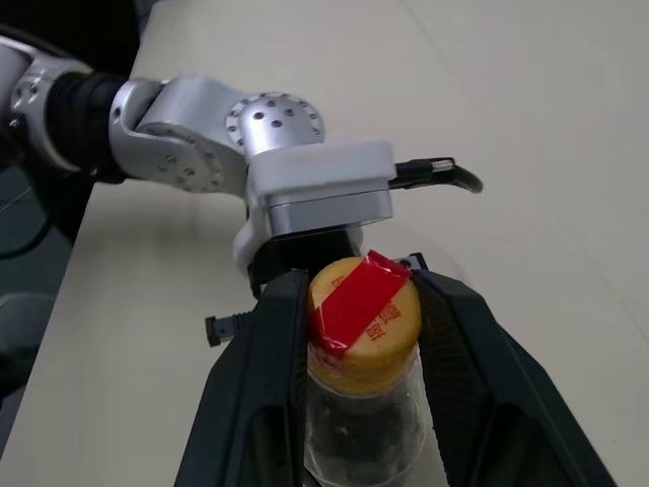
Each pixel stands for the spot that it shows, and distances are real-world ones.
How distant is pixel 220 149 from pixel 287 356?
16.9 centimetres

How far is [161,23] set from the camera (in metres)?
0.554

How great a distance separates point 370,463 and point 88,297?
0.261m

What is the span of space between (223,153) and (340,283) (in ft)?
0.485

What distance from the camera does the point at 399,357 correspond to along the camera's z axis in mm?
84

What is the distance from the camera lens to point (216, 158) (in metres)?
0.219

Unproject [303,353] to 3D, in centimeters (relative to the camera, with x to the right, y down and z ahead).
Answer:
(-0.3, 2.0, 7.4)

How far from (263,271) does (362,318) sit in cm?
10.1

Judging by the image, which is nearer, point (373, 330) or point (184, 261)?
point (373, 330)

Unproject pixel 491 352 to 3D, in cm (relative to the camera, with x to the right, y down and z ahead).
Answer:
(2.9, 1.8, 6.7)

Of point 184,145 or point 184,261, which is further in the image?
point 184,261

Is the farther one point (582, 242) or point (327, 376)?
point (582, 242)

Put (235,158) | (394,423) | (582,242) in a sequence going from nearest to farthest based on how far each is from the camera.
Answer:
1. (394,423)
2. (235,158)
3. (582,242)

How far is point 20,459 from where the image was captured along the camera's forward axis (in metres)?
0.243

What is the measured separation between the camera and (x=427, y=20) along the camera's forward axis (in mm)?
510

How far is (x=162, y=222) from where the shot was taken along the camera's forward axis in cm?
33.4

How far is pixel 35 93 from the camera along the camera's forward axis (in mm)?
237

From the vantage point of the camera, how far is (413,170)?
6.88 inches

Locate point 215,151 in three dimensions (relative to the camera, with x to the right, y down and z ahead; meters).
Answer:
(-0.056, -0.049, 0.215)

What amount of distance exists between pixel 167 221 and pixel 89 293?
0.081 m

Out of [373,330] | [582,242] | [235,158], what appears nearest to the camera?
[373,330]

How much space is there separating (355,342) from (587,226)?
0.939ft

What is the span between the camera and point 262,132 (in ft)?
0.654
